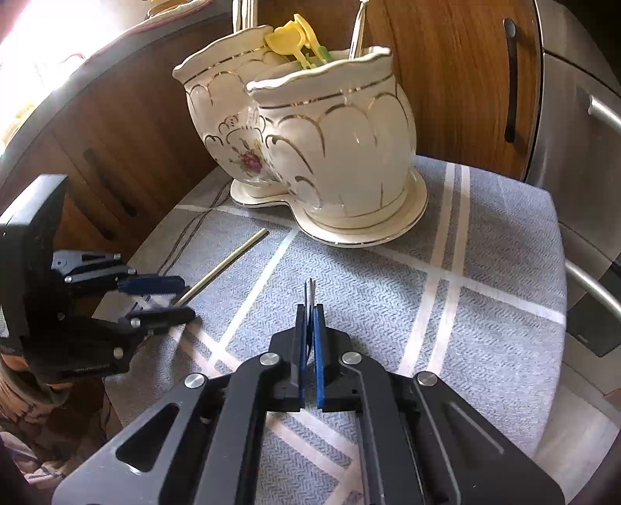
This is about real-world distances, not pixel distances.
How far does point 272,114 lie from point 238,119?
4.6 cm

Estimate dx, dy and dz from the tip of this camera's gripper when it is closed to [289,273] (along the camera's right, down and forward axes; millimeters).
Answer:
(-14, -23, 41)

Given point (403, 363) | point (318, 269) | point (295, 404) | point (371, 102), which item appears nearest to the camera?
point (295, 404)

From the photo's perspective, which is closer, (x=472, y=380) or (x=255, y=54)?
(x=472, y=380)

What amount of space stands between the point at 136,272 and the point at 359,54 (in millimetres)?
232

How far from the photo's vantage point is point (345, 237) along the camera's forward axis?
14.2 cm

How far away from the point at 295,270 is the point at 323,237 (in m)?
0.036

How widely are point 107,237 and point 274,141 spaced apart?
402 millimetres

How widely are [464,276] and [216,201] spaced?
0.840 feet

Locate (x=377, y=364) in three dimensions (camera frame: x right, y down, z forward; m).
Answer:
(0.024, 0.037, 0.074)

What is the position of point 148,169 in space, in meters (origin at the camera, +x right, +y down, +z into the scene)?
(-0.278, -0.150, 0.330)

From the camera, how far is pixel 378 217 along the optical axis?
5.48 inches

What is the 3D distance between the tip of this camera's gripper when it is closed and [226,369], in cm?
6.7

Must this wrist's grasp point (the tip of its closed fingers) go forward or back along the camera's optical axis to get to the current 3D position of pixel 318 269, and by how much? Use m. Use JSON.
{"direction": "forward", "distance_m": 0.036}

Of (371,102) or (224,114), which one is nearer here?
(371,102)

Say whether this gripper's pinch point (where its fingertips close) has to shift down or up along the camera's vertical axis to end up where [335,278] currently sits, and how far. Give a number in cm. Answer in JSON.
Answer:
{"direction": "up", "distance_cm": 2.1}

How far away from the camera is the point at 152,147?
318 mm

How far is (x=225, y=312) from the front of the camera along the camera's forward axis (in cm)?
16.6

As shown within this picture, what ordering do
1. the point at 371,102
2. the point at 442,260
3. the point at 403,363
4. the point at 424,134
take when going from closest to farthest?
the point at 371,102
the point at 403,363
the point at 442,260
the point at 424,134

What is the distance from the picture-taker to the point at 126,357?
0.115 metres

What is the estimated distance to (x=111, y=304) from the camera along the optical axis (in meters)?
0.219

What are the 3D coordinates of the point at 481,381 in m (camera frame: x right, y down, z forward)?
(0.091, 0.066, 0.087)

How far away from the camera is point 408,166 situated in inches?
4.71

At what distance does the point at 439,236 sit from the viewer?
0.148 m

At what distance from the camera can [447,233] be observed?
14.7 cm

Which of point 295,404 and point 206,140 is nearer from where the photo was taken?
point 295,404

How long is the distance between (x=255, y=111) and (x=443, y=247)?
147 millimetres
